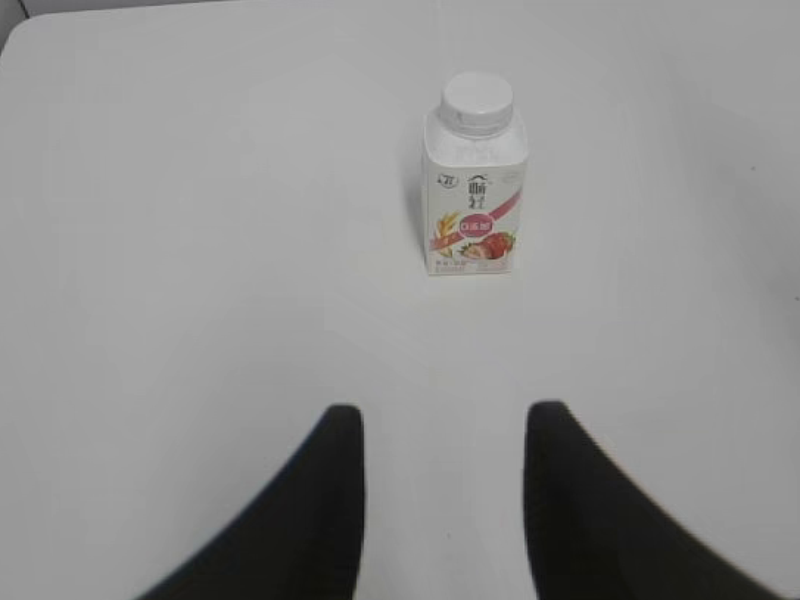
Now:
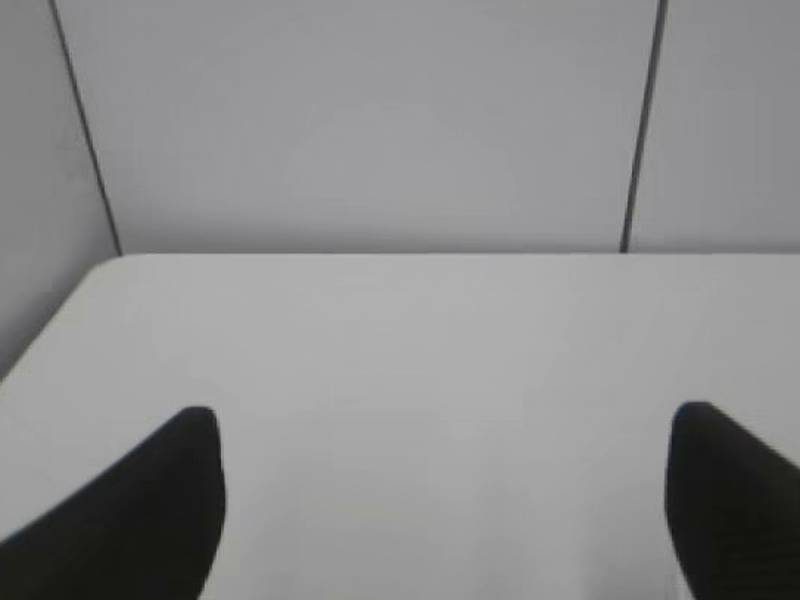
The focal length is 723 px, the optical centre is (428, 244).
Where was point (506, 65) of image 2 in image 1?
out of view
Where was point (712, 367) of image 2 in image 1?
[561, 67]
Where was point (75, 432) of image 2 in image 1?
[131, 124]
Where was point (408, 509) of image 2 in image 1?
[359, 153]
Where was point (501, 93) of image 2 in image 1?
out of view
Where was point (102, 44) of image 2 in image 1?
out of view
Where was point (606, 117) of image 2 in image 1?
out of view
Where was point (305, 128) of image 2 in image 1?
out of view
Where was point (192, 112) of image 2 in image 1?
out of view
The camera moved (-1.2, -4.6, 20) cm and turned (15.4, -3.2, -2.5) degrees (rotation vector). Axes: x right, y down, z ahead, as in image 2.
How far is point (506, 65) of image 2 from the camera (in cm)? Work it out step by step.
Same point in image 1: out of view, so can't triangulate
Estimated depth: about 48.1 cm
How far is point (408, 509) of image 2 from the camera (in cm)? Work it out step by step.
Same point in image 1: (359, 153)
Lens distortion: small
Corrected for the turn = (359, 153) rotated by (-15.4, 3.2, 2.5) degrees = (399, 346)
Parallax in y = 346 - 509 = -163 px
Pixels from centre = 346 - 244 = 102 px
Depth = (focal length * move down - pixels from centre * move ahead) / parallax = (723 * (-4.6) - 102 * 20) / (-163) = (-3325.8 - 2040) / (-163) = -5365.8 / (-163) = 32.9 cm
